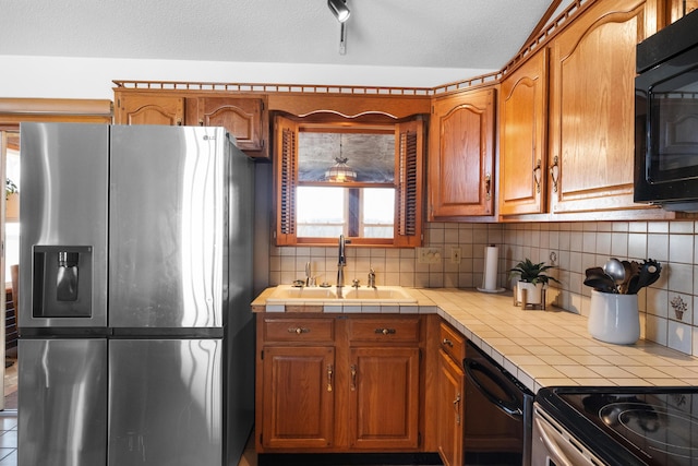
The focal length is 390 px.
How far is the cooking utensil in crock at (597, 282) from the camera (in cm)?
140.5
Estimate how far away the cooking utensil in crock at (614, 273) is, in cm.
136.7
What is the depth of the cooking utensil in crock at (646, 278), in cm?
136.7
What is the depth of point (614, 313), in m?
1.368
